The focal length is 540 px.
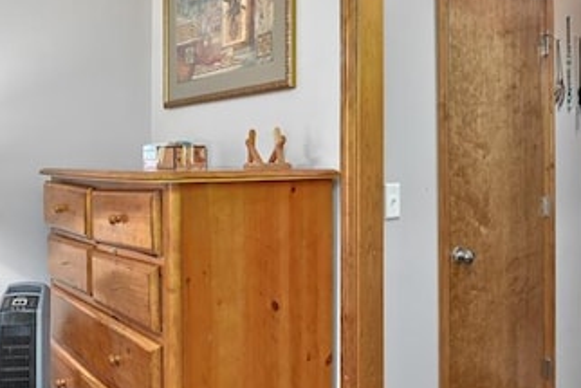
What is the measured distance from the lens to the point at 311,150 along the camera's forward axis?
5.89 feet

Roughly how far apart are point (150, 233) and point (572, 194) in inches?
84.4

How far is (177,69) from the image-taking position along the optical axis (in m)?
2.45

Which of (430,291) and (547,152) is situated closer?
(430,291)

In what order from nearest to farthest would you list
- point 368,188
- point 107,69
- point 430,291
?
point 368,188 < point 430,291 < point 107,69

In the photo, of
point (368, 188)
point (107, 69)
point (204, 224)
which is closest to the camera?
point (204, 224)

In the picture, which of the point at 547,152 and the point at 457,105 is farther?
the point at 547,152

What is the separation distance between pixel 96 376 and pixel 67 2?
5.42ft

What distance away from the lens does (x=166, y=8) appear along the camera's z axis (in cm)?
251

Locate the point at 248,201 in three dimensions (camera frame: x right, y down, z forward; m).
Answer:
(-0.12, 0.02, 1.51)

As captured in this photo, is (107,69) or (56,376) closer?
(56,376)

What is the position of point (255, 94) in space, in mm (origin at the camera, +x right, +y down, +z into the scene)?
(-138, -378, 2007)

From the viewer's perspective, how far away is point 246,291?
60.1 inches

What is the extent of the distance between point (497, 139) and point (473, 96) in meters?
0.23

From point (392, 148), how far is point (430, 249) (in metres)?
0.41

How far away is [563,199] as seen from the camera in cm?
266

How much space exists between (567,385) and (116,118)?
248 centimetres

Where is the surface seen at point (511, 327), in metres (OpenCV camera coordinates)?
(0.90, 0.54, 2.41)

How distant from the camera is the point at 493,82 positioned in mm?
2272

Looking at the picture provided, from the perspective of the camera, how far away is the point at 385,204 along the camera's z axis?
1795mm

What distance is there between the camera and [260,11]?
1959mm

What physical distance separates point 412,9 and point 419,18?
5cm

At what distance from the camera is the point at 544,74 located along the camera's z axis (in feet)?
8.33
